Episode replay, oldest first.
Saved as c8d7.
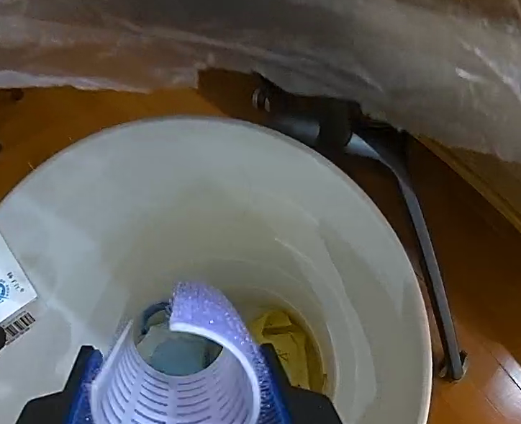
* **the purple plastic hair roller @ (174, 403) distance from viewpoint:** 12 cm
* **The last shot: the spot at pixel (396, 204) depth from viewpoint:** 92 cm
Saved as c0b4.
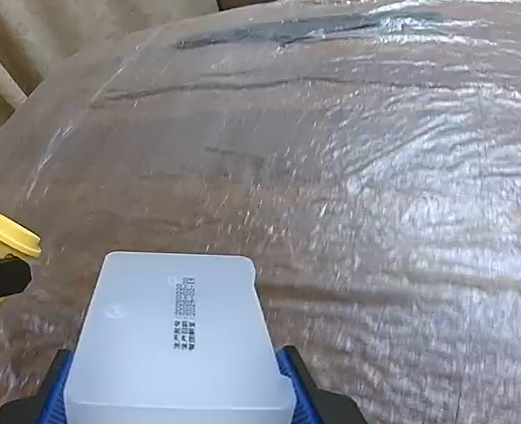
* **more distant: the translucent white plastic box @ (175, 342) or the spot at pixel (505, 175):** The spot at pixel (505, 175)
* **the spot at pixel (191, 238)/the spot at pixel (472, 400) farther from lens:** The spot at pixel (191, 238)
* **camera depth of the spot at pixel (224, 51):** 40 cm
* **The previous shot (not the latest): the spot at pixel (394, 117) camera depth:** 8 cm
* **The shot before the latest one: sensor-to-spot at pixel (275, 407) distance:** 9 cm
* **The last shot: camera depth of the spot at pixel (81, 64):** 51 cm
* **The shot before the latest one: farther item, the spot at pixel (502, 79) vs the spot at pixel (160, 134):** The spot at pixel (160, 134)
